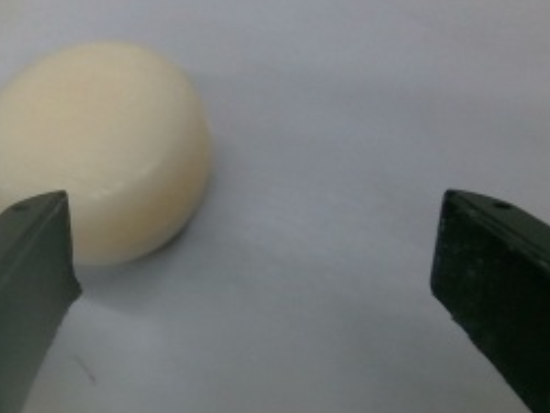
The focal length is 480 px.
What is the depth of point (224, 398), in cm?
12.7
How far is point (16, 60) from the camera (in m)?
0.20
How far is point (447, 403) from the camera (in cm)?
12.1
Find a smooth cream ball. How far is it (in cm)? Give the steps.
Location: (93, 131)
Edges: (6, 87), (195, 207)
Size in the image = √((195 − 6)² + (207 − 87)²) = 224 px
Physical size ≈ 6.6 cm
Distance = focal length × physical size ÷ size in the image = 480 × 6.6 ÷ 224 = 14.1 cm
